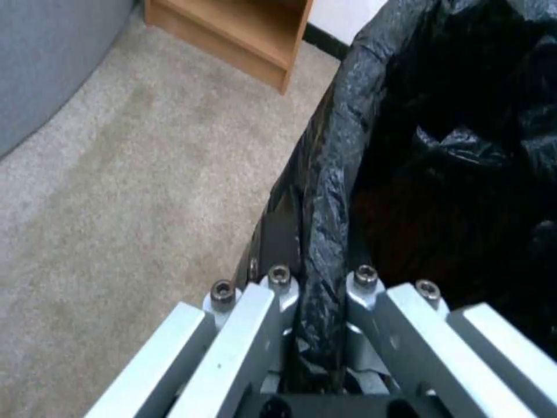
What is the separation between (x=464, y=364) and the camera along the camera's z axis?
0.200ft

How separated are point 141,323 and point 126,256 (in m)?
0.084

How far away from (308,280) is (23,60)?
0.525 m

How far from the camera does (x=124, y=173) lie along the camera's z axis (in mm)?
490

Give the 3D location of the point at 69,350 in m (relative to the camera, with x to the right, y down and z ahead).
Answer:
(-0.253, 0.129, 0.340)

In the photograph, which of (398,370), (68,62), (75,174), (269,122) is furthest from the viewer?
(269,122)

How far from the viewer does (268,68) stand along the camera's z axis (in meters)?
0.762

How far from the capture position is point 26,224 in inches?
15.47

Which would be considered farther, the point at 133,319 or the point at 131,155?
the point at 131,155

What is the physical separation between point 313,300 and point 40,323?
401 millimetres

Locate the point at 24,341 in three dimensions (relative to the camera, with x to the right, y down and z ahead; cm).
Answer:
(-29.7, 11.7, 32.9)

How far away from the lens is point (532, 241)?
195 mm

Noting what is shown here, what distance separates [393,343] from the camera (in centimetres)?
7.8

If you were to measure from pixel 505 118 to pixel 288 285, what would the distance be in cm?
17.2

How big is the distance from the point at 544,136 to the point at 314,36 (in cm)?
92.6

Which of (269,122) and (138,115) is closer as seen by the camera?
(138,115)

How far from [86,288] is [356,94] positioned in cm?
41.0

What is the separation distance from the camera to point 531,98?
16.3 centimetres

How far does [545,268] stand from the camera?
0.193 meters

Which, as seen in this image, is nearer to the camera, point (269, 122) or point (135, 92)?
point (135, 92)

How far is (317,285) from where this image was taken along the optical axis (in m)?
0.092

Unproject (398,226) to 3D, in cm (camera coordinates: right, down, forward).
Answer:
(9.6, 1.1, 22.5)

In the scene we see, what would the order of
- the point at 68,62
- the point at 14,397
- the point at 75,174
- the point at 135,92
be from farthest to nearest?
the point at 135,92
the point at 68,62
the point at 75,174
the point at 14,397
